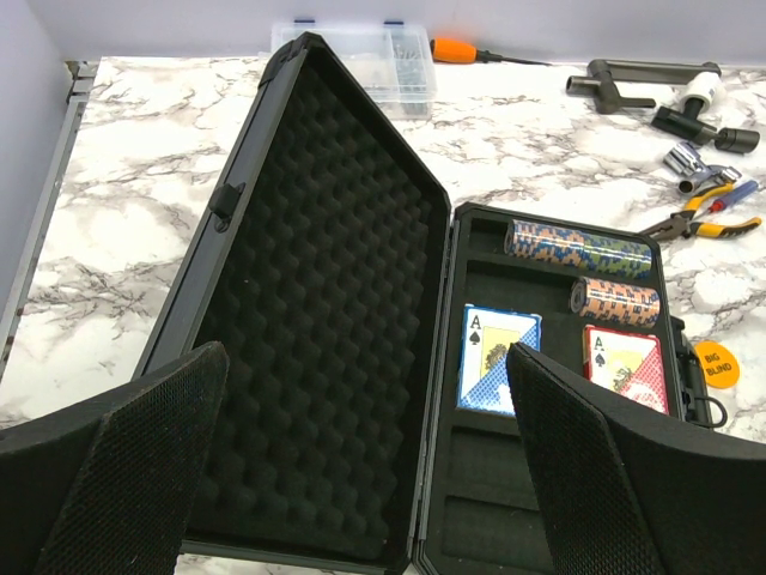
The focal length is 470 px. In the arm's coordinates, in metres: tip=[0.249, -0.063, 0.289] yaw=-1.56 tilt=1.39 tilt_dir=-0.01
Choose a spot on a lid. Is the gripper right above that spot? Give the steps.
Lid: at (324, 337)
Spot straight below the gripper: (354, 465)
Offset right in the picture ≈ -0.023 m
Offset up in the picture ≈ 0.077 m
Picture right, in the arm's axes = (cos(yaw), sin(yaw)) = (cos(-1.56), sin(-1.56)) = (0.011, -1.000)
Picture up, in the arm's axes = (-sin(yaw), cos(yaw)) = (1.000, 0.011)
Move = offset right * picture right + offset up * picture up = -0.023 * (0.011, -1.000) + 0.077 * (1.000, 0.011) = (0.077, 0.024) m
New position = tip + move = (0.249, -0.063) + (0.077, 0.024) = (0.326, -0.039) m
Length of the move = sqrt(0.077^2 + 0.024^2) = 0.081 m
Lined up (within 0.02 m)? 0.081 >= 0.02, so no
